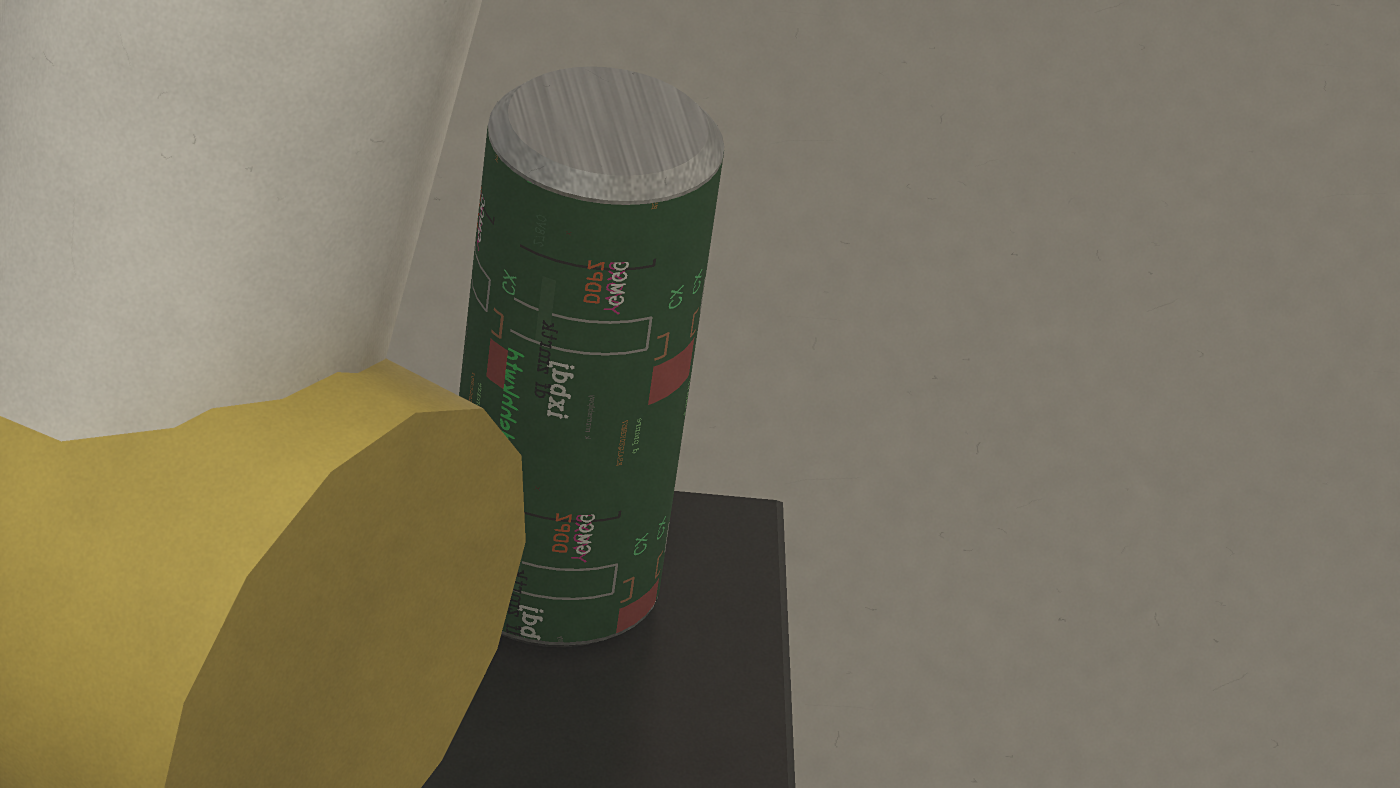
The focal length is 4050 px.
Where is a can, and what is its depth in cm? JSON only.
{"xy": [590, 331], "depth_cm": 90.2}
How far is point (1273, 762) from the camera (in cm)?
218.2
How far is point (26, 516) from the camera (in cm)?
66.0
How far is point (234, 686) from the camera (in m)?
0.655
